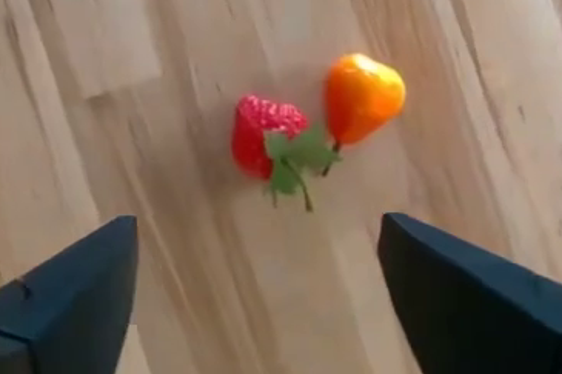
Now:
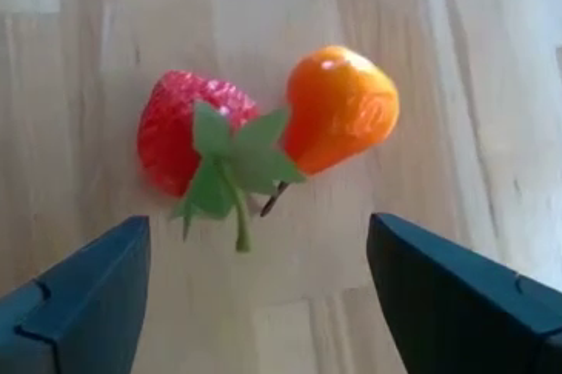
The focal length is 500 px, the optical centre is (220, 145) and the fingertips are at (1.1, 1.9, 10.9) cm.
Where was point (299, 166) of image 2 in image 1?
[342, 141]
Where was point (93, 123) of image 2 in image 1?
[201, 141]
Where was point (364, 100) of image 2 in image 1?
[377, 92]
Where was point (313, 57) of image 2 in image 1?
[337, 65]
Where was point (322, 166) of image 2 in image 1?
[359, 137]
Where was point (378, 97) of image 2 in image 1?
[387, 88]
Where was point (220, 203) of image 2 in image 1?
[291, 186]
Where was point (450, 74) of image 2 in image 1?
[453, 35]
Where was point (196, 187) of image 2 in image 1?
[275, 180]
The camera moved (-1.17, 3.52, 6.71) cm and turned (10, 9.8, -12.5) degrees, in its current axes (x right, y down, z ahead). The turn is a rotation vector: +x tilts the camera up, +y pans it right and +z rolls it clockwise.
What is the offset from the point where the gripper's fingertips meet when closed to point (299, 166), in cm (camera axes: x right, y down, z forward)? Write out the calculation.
Match in image 1: (342, 141)
Lens distortion: small
Corrected for the turn = (342, 141) rotated by (-10, -9.8, 12.5) degrees = (245, 245)
Disparity in y = 245 - 166 = 79 px
Pixels from centre = 245 - 145 = 100 px
Depth = (focal length · move down - pixels from centre · move ahead) / disparity = (500 · 3.52 - 100 · 6.71) / 79 = (1760 - 671) / 79 = 1089 / 79 = 13.8 cm
Right of the camera = (x - centre x) · depth / focal length = (299 - 220) · 13.8 / 500 = 2.2 cm
Down from the camera = (y - centre y) · depth / focal length = (166 - 145) · 13.8 / 500 = 0.6 cm
From the fingertips = (right, down, depth) - fingertips = (2.2, 0.6, 13.8) - (1.1, 1.9, 10.9) = (1.1, -1.3, 2.9) cm
Between the fingers? no
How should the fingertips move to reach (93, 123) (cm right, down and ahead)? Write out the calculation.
Match in image 1: (201, 141)
Lens distortion: small
Corrected for the turn = (201, 141) rotated by (-10, -9.8, 12.5) degrees = (105, 216)
Disparity in y = 216 - 123 = 93 px
Pixels from centre = 216 - 145 = 71 px
Depth = (focal length · move down - pixels from centre · move ahead) / disparity = (500 · 3.52 - 71 · 6.71) / 93 = (1760 - 476.41) / 93 = 1283.59 / 93 = 13.8 cm
Right of the camera = (x - centre x) · depth / focal length = (93 - 220) · 13.8 / 500 = -3.5 cm
Down from the camera = (y - centre y) · depth / focal length = (123 - 145) · 13.8 / 500 = -0.6 cm
From the fingertips = (right, down, depth) - fingertips = (-3.5, -0.6, 13.8) - (1.1, 1.9, 10.9) = (-4.6, -2.5, 2.9) cm
Between the fingers? no
